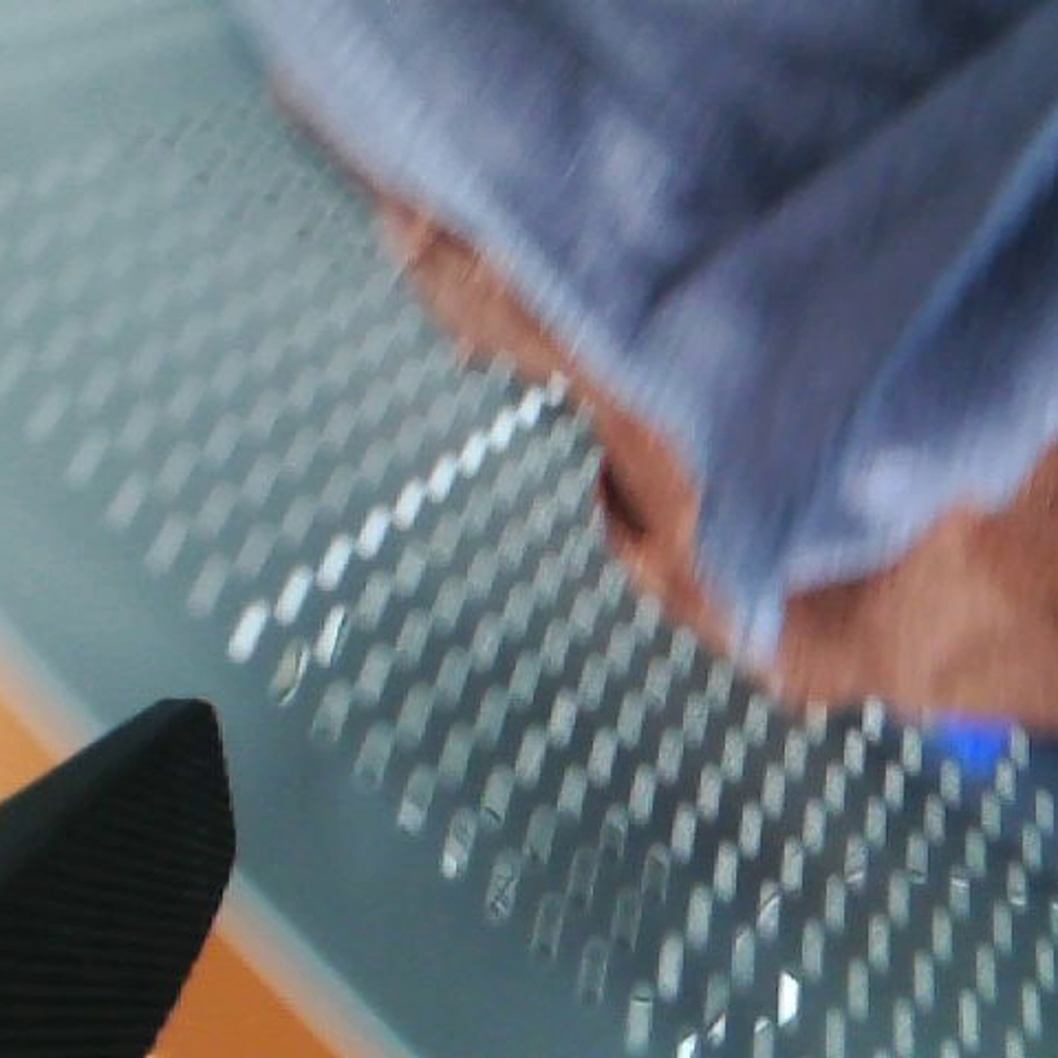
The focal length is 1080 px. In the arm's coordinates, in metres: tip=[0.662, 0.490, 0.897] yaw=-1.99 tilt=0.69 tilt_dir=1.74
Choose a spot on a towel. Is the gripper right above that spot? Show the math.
Towel: at (825, 265)
Going straight down, the gripper lands at: (802, 568)
Gap right in the picture: about -0.019 m, ignoring height (the point only appears right of the landing spot because of the viewpoint)
Gap up in the picture: about 0.022 m
Picture right, in the arm's axes = (cos(yaw), sin(yaw)) = (cos(-1.99), sin(-1.99)) = (-0.407, -0.913)
Picture up, in the arm's axes = (-sin(yaw), cos(yaw)) = (0.913, -0.407)
Move = gap right * picture right + gap up * picture up = -0.019 * (-0.407, -0.913) + 0.022 * (0.913, -0.407) = (0.028, 0.008) m
Target = tip + move = (0.662, 0.490) + (0.028, 0.008) = (0.690, 0.498) m
Length of the move = sqrt(0.028^2 + 0.008^2) = 0.029 m
Lined up (within 0.02 m)? 0.029 >= 0.02, so no
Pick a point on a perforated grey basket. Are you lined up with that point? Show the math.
Perforated grey basket: at (494, 728)
Going straight down, the gripper lands at: (802, 568)
Gap right in the picture: about -0.059 m
Gap up in the picture: about -0.082 m
Picture right, in the arm's axes = (cos(yaw), sin(yaw)) = (cos(-1.99), sin(-1.99)) = (-0.407, -0.913)
Picture up, in the arm's axes = (-sin(yaw), cos(yaw)) = (0.913, -0.407)
Move = gap right * picture right + gap up * picture up = -0.059 * (-0.407, -0.913) + (-0.082) * (0.913, -0.407) = (-0.051, 0.087) m
Target = tip + move = (0.662, 0.490) + (-0.051, 0.087) = (0.611, 0.577) m
Length of the move = sqrt((-0.051)^2 + 0.087^2) = 0.101 m
Lined up (within 0.02 m)? 0.101 >= 0.02, so no
